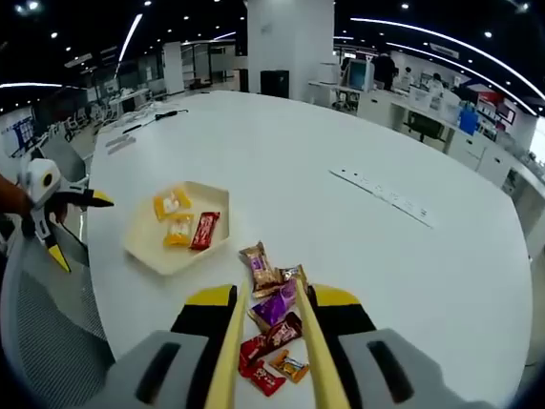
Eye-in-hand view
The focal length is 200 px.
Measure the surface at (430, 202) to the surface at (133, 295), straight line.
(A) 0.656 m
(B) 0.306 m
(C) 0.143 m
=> A
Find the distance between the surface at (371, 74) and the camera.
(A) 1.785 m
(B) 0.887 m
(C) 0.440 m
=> A
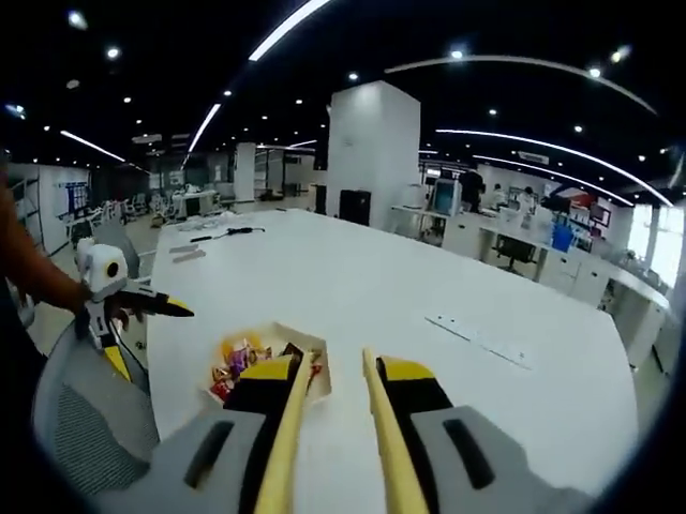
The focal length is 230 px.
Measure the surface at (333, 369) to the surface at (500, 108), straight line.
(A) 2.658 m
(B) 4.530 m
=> B
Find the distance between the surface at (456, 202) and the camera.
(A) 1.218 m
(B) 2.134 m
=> B
